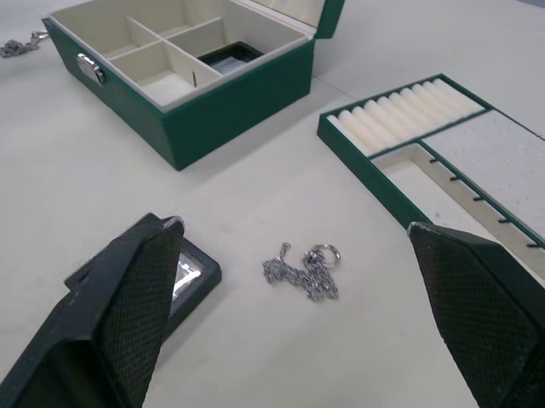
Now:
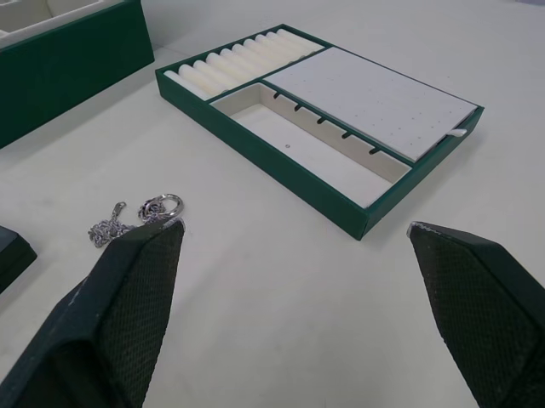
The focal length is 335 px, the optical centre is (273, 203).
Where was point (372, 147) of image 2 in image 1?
[531, 241]
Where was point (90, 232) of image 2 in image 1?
[265, 268]
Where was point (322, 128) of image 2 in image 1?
[477, 206]
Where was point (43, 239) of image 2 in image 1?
[226, 264]
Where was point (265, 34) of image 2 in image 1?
[422, 84]
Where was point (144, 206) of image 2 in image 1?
[308, 254]
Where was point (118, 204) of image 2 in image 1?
[284, 244]
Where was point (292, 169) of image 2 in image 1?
hidden
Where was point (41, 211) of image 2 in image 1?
[222, 237]
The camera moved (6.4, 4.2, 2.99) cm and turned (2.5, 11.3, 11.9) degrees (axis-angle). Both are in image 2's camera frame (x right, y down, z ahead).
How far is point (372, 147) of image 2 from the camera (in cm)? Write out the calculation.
Match in image 1: (531, 241)
Lens distortion: small
Corrected for the turn = (531, 241) rotated by (-2.5, -11.3, -11.9) degrees = (443, 209)
Parallax in x = 443 − 372 = 71 px
Pixels from centre = 443 − 273 = 170 px
Depth = (focal length × move right − pixels from centre × move ahead) ÷ parallax = (335 × 6.4 − 170 × 2.99) ÷ 71 = (2144 − 508.3) ÷ 71 = 1635.7 ÷ 71 = 23.0 cm
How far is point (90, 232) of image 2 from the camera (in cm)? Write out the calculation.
Match in image 1: (265, 268)
Lens distortion: small
Corrected for the turn = (265, 268) rotated by (-2.5, -11.3, -11.9) degrees = (214, 292)
Parallax in x = 214 − 90 = 124 px
Pixels from centre = 214 − 273 = -59 px
Depth = (focal length × move right − pixels from centre × move ahead) ÷ parallax = (335 × 6.4 − (-59) × 2.99) ÷ 124 = (2144 − (-176.41)) ÷ 124 = 2320.41 ÷ 124 = 18.7 cm
